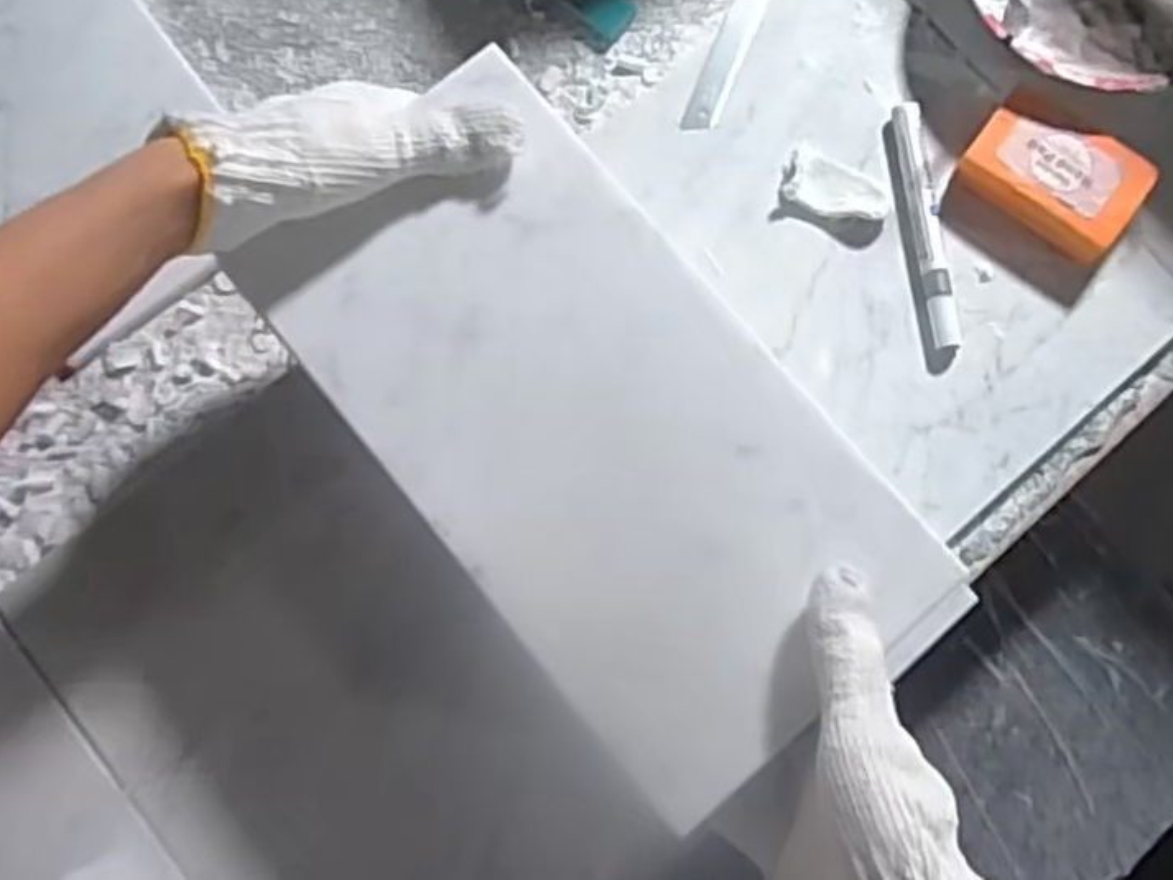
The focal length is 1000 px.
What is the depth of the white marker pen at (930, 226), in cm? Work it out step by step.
Edges: (901, 102), (948, 351)
True size parallel to the image plane ~ 14.3 cm
Size in the image = sqrt((948 - 901)**2 + (351 - 102)**2) = 253 px
Distance = focal length * true size / size in the image = 1000 * 14.3 / 253 = 56.5 cm
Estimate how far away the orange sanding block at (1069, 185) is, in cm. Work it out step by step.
Edges: (984, 125), (1130, 224)
True size parallel to the image plane ~ 9.9 cm
Size in the image = sqrt((1130 - 984)**2 + (224 - 125)**2) = 176 px
Distance = focal length * true size / size in the image = 1000 * 9.9 / 176 = 56.2 cm
